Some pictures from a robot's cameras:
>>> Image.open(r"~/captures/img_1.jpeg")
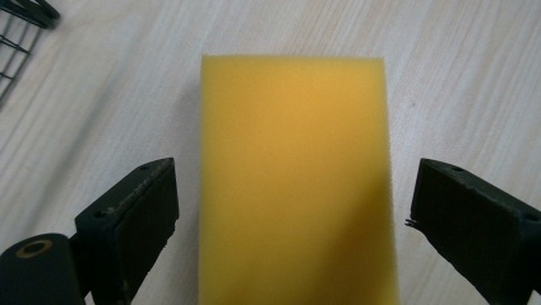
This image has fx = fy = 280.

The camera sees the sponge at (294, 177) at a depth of ten centimetres.
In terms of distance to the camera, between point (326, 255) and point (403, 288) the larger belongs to point (403, 288).
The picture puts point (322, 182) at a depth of ten centimetres.
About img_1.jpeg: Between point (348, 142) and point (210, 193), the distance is five centimetres.
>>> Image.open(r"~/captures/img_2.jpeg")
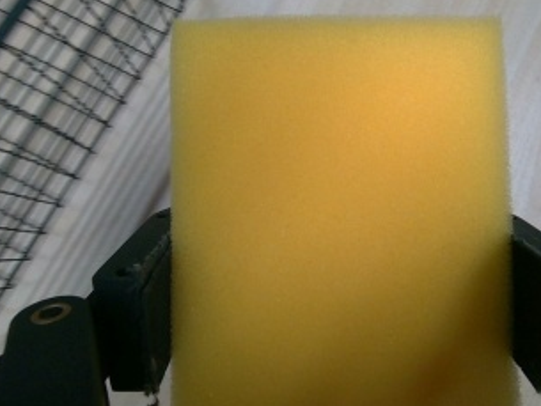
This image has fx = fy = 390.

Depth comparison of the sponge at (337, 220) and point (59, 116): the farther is point (59, 116).
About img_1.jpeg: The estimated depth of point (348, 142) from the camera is ten centimetres.
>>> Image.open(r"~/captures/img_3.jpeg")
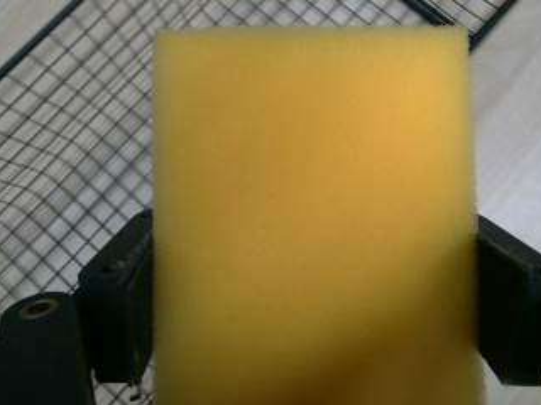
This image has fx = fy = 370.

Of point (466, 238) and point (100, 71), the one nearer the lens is point (466, 238).
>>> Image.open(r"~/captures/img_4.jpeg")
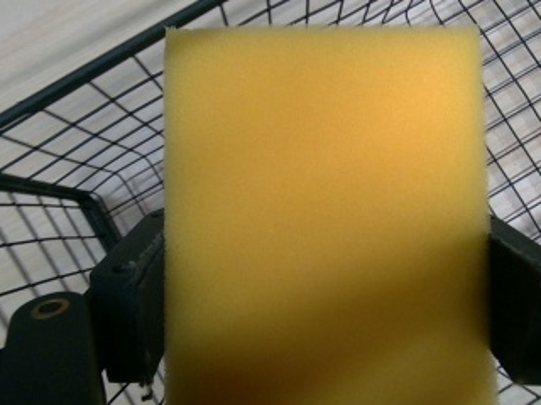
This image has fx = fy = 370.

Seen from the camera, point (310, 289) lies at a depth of seven centimetres.
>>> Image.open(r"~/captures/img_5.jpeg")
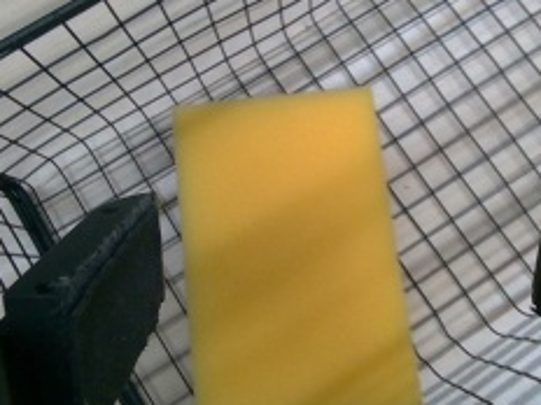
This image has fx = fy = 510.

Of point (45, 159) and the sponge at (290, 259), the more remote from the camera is point (45, 159).
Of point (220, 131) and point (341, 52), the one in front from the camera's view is point (220, 131).
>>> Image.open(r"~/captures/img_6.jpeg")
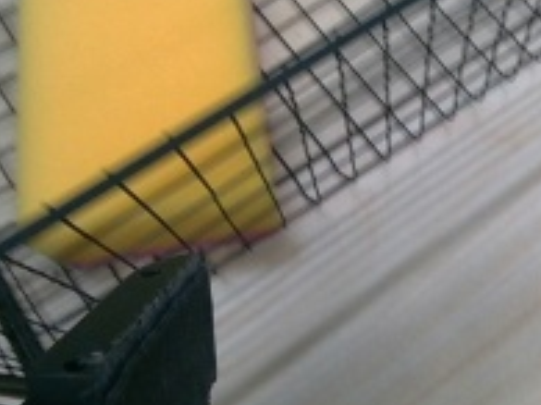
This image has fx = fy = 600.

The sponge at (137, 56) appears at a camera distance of nineteen centimetres.
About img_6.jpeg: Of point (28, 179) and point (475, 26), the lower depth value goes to point (28, 179).
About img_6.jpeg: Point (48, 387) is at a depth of seven centimetres.
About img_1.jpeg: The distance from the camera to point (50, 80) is twelve centimetres.
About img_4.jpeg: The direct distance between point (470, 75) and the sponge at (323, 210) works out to four centimetres.
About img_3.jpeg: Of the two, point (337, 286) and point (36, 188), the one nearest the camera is point (337, 286).
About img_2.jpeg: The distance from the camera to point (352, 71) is seven centimetres.
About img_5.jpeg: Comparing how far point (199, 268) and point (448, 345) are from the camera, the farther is point (448, 345).
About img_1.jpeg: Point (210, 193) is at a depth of nine centimetres.
